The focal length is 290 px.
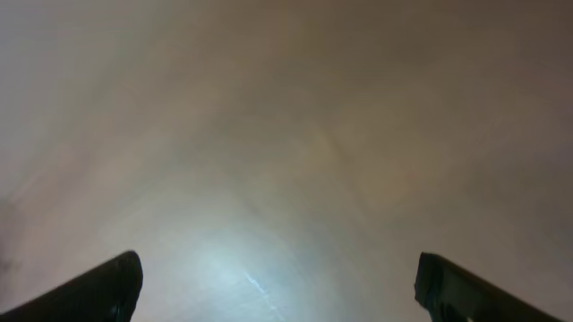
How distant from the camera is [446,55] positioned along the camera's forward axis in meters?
0.225

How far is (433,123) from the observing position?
21.8 cm

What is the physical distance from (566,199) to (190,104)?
373mm

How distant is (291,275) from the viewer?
24.8 cm

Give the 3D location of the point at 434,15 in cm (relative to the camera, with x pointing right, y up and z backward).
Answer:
(12.5, 12.0, -23.9)

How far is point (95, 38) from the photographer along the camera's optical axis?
43.7cm

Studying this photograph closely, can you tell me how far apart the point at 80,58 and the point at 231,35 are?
266mm

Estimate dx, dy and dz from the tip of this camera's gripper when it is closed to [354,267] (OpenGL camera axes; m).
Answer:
(0.054, -0.048, -0.127)

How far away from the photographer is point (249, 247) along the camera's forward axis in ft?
0.909

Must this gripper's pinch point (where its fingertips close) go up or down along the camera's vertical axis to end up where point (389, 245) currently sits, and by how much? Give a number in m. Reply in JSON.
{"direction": "down", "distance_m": 0.028}

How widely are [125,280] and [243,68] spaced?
29.9 centimetres

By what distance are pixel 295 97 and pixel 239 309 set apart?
210 millimetres

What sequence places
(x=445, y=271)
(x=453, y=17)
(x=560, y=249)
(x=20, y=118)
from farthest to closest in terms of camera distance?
(x=20, y=118) > (x=453, y=17) > (x=560, y=249) > (x=445, y=271)

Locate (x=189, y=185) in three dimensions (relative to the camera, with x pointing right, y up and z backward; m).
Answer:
(-0.112, -0.030, -0.344)

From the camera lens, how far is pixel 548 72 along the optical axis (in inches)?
7.43

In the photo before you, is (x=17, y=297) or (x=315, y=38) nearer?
(x=315, y=38)

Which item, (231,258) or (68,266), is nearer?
(231,258)

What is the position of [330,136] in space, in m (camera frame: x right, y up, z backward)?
(0.042, 0.022, -0.261)

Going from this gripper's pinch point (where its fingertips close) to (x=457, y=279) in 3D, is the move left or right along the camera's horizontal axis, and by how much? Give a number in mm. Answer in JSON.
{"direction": "right", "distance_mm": 46}

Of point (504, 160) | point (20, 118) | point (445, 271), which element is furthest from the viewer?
point (20, 118)

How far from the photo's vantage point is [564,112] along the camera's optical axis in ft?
0.589

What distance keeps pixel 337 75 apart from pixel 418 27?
7.7cm

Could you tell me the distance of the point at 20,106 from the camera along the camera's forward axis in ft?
1.594

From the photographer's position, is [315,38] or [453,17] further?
[315,38]

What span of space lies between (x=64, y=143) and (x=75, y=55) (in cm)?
21.3

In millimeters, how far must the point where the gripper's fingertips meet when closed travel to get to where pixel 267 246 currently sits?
179

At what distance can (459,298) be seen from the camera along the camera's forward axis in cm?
7.5
